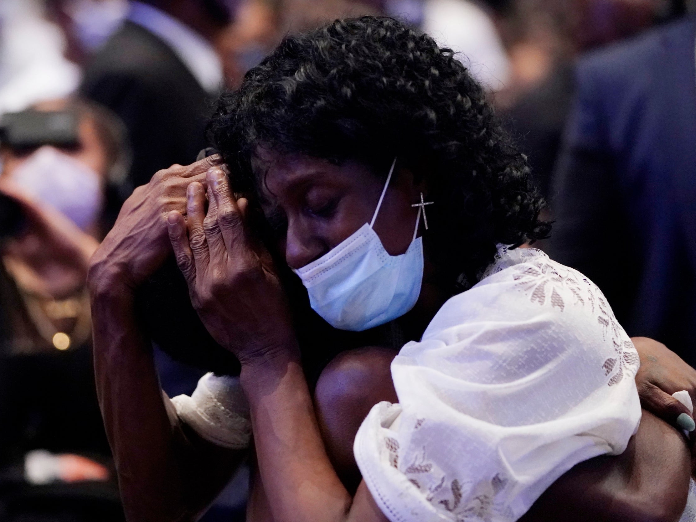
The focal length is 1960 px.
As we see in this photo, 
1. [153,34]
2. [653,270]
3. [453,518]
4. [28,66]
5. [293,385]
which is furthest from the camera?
[28,66]

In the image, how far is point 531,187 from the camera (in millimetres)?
3352

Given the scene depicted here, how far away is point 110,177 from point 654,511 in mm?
3615

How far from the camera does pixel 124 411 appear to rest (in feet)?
11.4

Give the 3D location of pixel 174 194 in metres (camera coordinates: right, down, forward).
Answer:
(-0.30, -0.11, 3.36)

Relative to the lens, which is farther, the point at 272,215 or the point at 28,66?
the point at 28,66

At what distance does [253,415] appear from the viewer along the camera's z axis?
10.1ft

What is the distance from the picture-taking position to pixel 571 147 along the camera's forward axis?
600cm

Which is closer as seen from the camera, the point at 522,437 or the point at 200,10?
the point at 522,437

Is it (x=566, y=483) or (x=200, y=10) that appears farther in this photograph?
(x=200, y=10)

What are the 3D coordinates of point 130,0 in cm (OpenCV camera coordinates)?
(-85, -102, 763)

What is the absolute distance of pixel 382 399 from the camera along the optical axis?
9.50 ft

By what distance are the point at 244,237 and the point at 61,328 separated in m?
2.62

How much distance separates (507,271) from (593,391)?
281 mm

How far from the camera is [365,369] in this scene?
2.93 metres

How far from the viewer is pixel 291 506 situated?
2778mm

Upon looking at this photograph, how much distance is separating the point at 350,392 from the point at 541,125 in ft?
14.6

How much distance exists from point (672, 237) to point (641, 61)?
2.06 ft

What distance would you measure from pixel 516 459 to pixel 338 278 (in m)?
0.64

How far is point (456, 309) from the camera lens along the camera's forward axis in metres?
2.88

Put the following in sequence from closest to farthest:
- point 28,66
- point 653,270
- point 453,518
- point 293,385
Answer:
point 453,518, point 293,385, point 653,270, point 28,66

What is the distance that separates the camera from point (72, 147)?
609cm

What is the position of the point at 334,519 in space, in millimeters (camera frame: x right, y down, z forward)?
(-19, 357, 2707)
